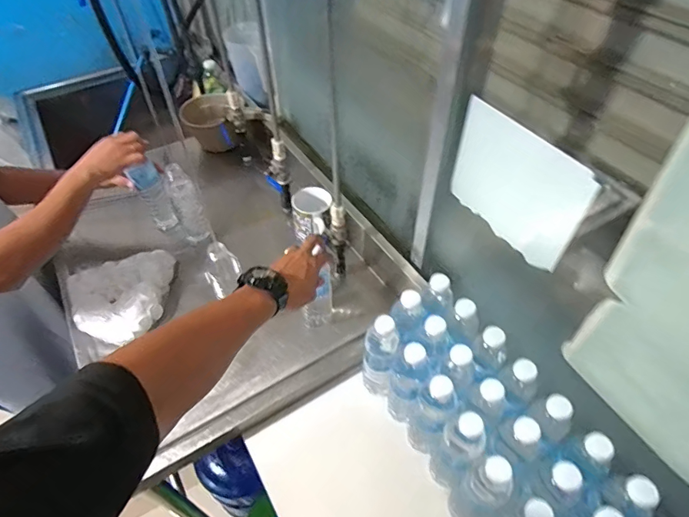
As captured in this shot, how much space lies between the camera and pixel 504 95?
812 mm

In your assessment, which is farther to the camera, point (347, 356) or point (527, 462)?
point (347, 356)

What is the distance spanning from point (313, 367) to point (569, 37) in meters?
0.707

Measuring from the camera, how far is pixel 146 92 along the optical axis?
1.643m

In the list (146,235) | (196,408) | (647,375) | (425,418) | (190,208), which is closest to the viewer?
(647,375)

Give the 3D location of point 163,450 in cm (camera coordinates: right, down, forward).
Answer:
(-29.2, 31.0, 70.3)

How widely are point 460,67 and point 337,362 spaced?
0.544 meters

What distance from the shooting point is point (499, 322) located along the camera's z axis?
0.723 metres

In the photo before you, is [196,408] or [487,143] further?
[196,408]

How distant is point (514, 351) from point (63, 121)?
1.636 m

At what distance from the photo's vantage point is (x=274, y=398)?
0.772 metres

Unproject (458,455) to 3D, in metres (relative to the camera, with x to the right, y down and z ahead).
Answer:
(0.163, 0.280, 0.621)

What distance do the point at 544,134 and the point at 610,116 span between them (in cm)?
11.3

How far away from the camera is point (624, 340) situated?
0.518 meters

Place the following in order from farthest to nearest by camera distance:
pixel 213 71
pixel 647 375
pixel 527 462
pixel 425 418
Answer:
pixel 213 71 > pixel 425 418 > pixel 527 462 > pixel 647 375

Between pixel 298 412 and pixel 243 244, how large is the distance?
0.449 m

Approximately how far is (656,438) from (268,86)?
1138 millimetres

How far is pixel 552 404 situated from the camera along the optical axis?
60.1 cm

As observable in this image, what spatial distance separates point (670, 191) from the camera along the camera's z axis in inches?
15.83

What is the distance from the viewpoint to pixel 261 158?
121.0 centimetres

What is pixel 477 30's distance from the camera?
1.710 ft

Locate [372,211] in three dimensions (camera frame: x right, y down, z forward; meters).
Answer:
(0.066, -0.110, 1.029)
